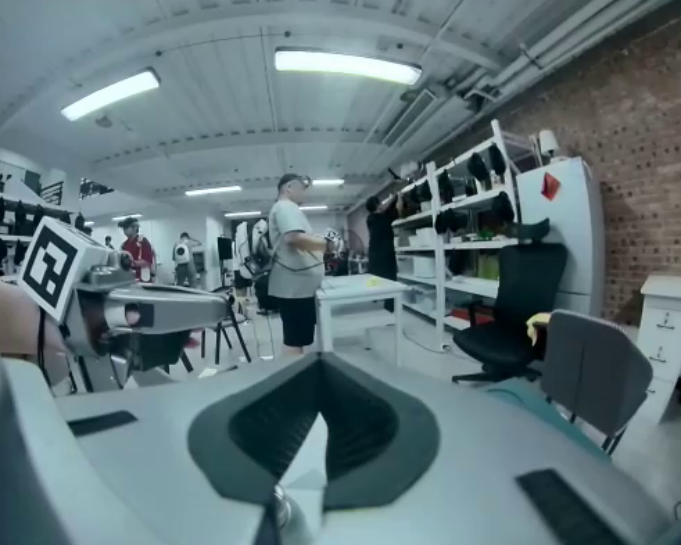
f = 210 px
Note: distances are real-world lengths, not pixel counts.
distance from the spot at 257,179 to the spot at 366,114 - 2.90m
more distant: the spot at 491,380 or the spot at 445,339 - the spot at 445,339
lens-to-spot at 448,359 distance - 1.77m
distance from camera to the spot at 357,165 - 4.04m
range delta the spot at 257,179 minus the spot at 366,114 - 1.81m
